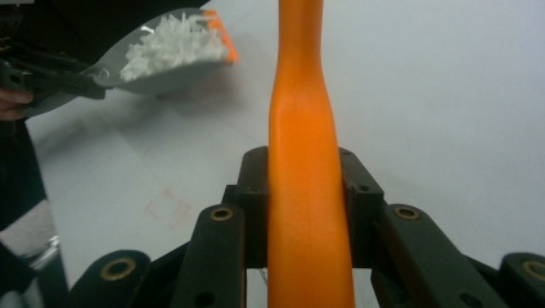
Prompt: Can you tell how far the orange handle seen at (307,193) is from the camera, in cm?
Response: Along the camera's viewing axis, the orange handle seen at (307,193) is 8.0 cm out.

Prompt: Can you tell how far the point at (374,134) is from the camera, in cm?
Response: Along the camera's viewing axis, the point at (374,134) is 23.5 cm out.

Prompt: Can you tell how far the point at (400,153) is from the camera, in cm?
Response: Along the camera's viewing axis, the point at (400,153) is 21.7 cm out.

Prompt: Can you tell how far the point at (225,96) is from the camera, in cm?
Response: Along the camera's viewing axis, the point at (225,96) is 33.4 cm out.

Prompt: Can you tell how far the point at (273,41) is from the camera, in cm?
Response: Along the camera's viewing axis, the point at (273,41) is 37.7 cm out.

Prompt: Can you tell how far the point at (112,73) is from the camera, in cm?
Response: Along the camera's viewing axis, the point at (112,73) is 29.9 cm out.

